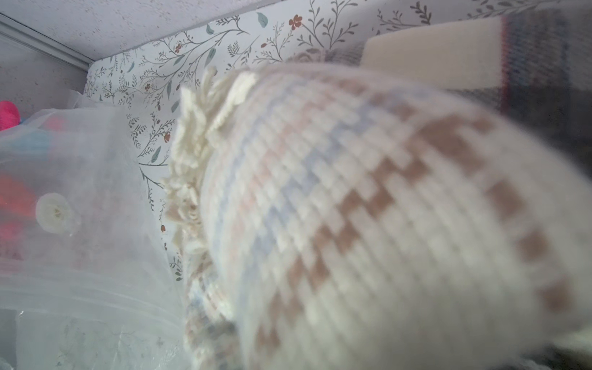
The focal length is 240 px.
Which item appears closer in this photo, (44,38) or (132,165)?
(132,165)

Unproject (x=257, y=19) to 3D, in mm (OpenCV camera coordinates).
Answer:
(-53, -218, 345)

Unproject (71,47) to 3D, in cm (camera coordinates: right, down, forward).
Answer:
(-54.3, -31.1, 61.9)

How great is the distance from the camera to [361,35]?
0.256 meters

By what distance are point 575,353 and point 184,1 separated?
56.9 cm

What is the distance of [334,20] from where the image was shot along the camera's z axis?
0.278m

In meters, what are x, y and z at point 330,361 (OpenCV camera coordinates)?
(0.009, 0.044, 0.064)

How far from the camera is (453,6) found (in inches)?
8.37

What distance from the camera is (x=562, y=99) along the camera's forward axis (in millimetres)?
119

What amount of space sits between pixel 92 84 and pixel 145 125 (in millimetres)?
314

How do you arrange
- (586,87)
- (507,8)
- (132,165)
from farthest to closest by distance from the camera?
(132,165) → (507,8) → (586,87)

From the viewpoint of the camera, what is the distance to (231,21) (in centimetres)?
37.2

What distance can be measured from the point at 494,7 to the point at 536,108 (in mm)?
131

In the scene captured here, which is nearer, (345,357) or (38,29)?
(345,357)

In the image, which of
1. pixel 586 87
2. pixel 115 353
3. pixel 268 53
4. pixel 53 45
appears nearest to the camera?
pixel 586 87

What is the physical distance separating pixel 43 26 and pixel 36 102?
16.0cm

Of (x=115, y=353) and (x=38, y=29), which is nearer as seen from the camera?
(x=115, y=353)

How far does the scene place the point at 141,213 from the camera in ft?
1.337

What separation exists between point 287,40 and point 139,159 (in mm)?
325

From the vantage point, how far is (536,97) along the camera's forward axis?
124 mm

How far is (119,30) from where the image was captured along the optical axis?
20.63 inches

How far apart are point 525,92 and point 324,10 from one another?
9.32 inches

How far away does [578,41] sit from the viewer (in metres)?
0.124
